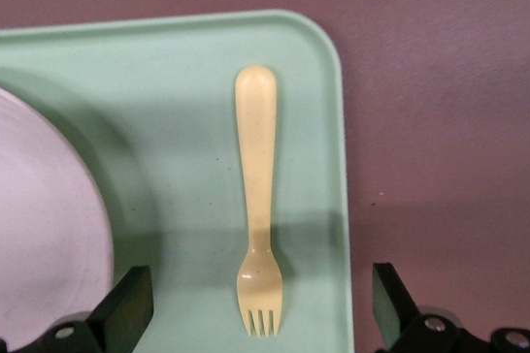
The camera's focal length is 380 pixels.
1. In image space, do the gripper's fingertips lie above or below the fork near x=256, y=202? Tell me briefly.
The gripper's fingertips appear below the fork near x=256, y=202 in the frame.
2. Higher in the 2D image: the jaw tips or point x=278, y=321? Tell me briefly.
The jaw tips are higher in the 2D image.
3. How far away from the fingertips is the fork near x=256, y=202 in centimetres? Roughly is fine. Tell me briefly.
The fork near x=256, y=202 sits 5 cm from the gripper's fingertips.
